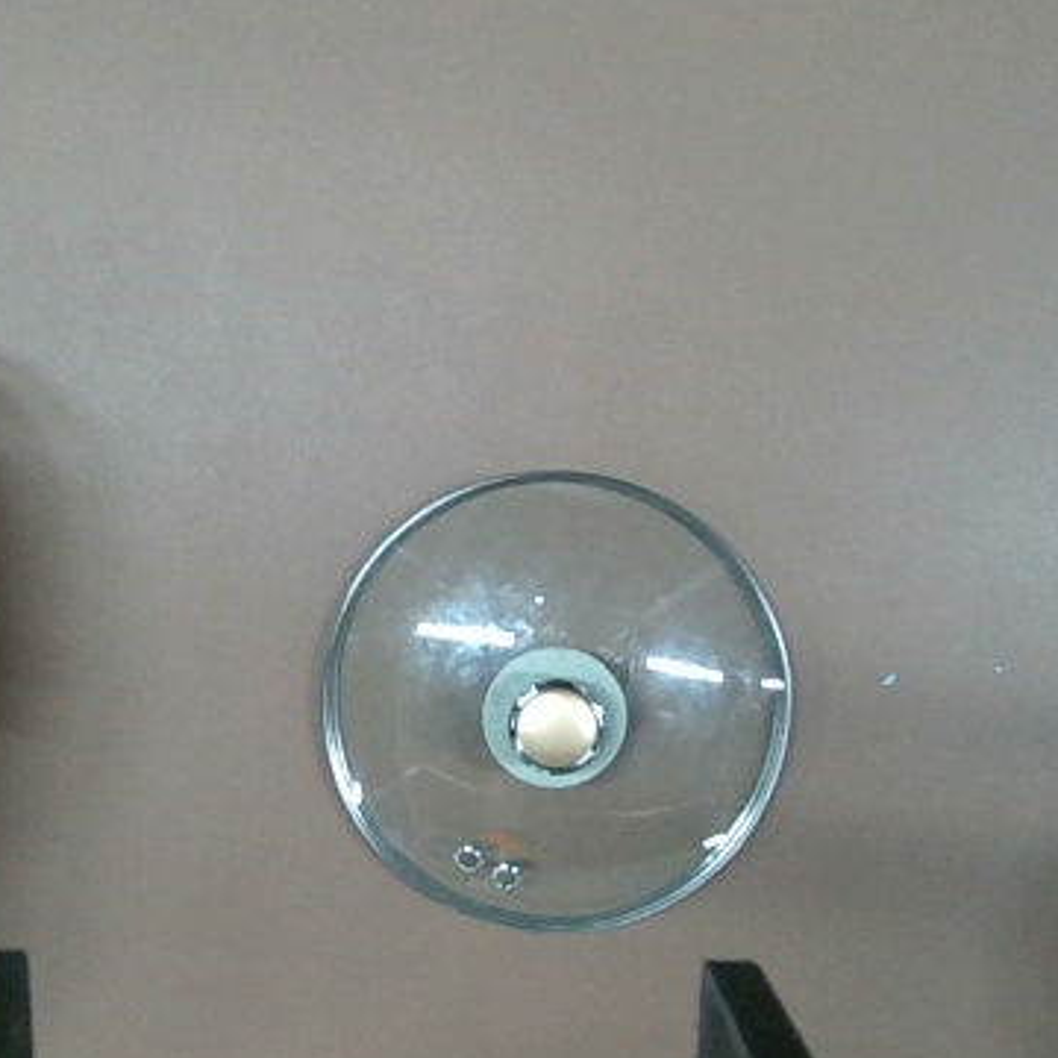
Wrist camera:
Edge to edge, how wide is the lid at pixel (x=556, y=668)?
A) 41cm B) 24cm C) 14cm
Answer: B) 24cm
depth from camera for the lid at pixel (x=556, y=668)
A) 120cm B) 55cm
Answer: B) 55cm
